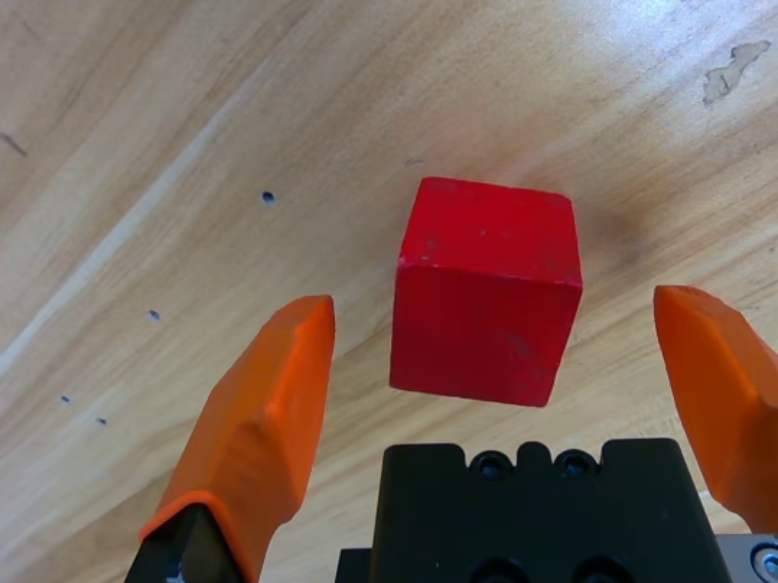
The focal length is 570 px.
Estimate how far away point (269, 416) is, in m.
0.094
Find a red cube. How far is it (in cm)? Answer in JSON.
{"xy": [488, 286], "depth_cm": 12.0}
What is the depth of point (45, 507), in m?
0.271
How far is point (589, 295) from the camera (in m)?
0.171
